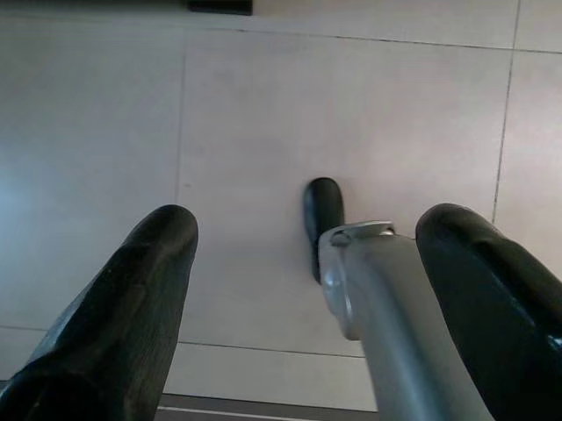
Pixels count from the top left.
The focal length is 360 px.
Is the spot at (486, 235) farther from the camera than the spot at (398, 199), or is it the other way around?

The spot at (398, 199).

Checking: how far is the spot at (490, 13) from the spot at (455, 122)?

Around 186 millimeters.

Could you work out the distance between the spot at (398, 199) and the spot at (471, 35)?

Around 300 millimeters.

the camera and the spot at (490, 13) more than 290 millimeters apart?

Yes.

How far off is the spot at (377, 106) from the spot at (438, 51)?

Around 137 millimeters.

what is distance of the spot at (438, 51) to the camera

Around 596 millimeters.

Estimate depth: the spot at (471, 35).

Around 596 millimeters.

